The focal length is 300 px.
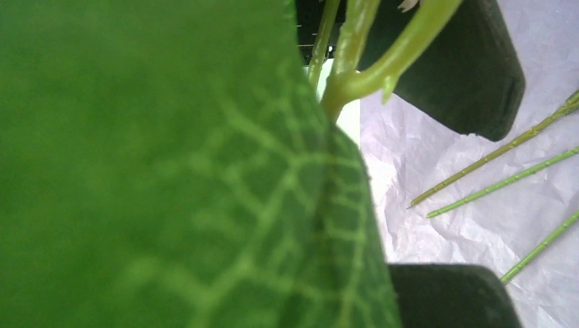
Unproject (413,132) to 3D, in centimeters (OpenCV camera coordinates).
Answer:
(14.4, -3.8, 34.9)

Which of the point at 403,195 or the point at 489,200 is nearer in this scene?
the point at 489,200

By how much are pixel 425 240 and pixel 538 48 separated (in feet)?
0.73

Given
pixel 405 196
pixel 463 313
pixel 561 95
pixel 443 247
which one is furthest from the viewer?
pixel 405 196

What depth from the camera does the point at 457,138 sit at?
0.33 m

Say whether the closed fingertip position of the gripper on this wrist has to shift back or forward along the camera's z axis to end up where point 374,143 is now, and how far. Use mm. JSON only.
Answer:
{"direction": "forward", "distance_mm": 226}

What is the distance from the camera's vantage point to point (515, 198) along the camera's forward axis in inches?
11.07

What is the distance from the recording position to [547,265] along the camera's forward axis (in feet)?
0.84

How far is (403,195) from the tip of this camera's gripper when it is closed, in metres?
0.25

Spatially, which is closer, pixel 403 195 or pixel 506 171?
pixel 506 171

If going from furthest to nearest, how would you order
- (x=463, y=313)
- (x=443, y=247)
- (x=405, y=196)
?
(x=405, y=196)
(x=443, y=247)
(x=463, y=313)

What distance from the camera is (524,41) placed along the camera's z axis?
0.29 metres

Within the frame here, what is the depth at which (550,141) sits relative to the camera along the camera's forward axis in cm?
26.9

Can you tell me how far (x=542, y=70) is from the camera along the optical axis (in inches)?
11.03

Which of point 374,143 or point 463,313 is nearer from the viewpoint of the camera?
point 463,313

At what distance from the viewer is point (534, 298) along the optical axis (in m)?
0.26

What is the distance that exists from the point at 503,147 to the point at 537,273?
11.9 centimetres

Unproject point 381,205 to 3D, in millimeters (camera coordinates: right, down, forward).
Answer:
(112, 52, 371)

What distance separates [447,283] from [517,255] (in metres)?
0.32

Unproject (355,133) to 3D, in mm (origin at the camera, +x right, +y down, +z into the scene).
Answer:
(92, -44, 426)

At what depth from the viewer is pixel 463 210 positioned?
0.31 m

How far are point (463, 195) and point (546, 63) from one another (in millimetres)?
147

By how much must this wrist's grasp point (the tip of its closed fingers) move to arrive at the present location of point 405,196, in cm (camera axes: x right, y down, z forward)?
(13.8, 2.2, 20.4)

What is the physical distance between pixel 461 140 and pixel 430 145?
32 millimetres

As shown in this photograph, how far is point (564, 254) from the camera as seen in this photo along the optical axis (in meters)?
0.25

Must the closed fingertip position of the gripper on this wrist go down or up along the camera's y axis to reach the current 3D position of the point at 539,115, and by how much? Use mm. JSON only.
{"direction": "up", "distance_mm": 64}

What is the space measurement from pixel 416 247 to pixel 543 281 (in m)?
0.11
